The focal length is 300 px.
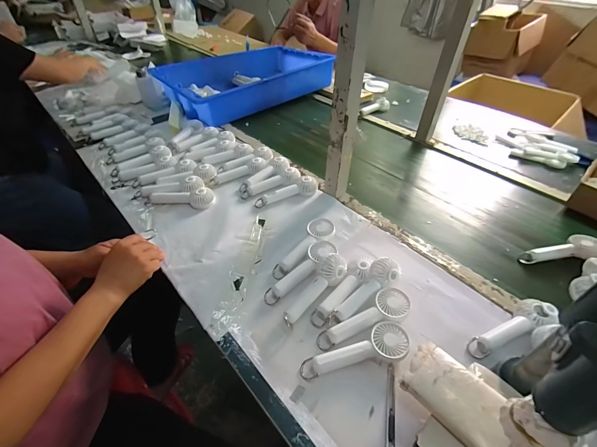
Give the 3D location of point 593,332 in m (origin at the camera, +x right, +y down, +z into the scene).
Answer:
(0.220, 0.082, 0.226)

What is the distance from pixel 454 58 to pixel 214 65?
3.165 feet

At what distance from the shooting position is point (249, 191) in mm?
749

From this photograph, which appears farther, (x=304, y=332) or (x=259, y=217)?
(x=259, y=217)

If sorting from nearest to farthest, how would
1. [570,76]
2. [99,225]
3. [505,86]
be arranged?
[99,225] → [505,86] → [570,76]

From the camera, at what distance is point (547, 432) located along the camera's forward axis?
0.270 m

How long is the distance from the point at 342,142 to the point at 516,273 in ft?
1.430

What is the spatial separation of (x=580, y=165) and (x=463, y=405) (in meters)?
0.892

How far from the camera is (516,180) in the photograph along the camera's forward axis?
32.84 inches

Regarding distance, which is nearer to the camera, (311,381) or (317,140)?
(311,381)

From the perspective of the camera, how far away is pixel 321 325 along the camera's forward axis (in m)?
0.496

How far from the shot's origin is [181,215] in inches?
28.05

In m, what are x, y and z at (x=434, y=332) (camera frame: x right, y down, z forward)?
(0.225, 0.181, 0.500)

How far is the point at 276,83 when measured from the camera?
1.125 m

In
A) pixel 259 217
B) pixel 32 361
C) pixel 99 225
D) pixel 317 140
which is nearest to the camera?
pixel 32 361

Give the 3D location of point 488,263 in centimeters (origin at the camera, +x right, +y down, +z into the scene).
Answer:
(38.8, 8.3, 61.9)

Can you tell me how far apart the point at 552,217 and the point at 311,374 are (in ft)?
2.231

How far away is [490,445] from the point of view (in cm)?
34.4

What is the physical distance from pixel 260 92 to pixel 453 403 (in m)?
1.058

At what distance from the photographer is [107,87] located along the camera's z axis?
1.404 meters

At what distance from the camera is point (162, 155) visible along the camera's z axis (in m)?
0.871

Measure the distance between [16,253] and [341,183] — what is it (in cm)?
61.7

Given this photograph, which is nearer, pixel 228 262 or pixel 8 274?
pixel 8 274
